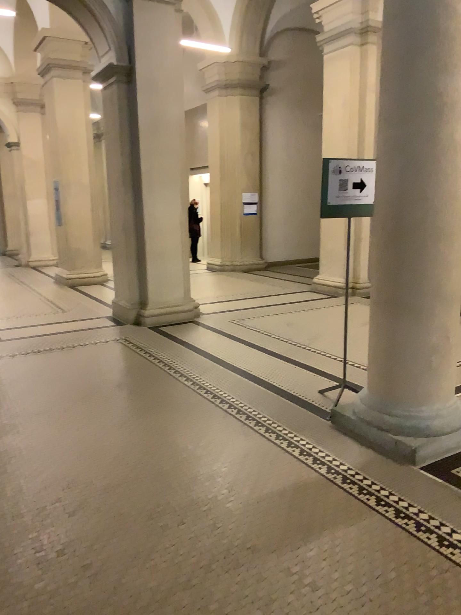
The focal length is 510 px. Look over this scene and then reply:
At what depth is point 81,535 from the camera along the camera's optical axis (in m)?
2.38

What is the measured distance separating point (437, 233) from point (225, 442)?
1821 millimetres

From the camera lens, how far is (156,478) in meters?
2.88

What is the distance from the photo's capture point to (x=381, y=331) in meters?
3.24

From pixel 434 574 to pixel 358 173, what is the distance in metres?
2.49

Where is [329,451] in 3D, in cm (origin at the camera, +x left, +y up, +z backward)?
(-61, -93, -315)

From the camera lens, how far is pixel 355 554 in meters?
2.22

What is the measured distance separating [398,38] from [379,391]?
212cm

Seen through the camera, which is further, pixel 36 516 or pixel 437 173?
pixel 437 173

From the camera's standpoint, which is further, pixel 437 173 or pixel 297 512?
pixel 437 173

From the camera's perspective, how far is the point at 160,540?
92.2 inches

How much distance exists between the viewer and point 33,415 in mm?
3756

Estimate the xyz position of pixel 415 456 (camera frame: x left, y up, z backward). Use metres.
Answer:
(-1.09, -0.91, -3.00)

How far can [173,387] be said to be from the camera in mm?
4340

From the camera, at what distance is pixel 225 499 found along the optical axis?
2.66 m

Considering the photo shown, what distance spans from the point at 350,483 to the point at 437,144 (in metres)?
1.92

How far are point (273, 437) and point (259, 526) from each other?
0.95m

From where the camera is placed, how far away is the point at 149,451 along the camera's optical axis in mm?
3188

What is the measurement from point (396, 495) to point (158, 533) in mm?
1240

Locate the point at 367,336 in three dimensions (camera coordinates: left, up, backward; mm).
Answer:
(-896, -231, -3316)
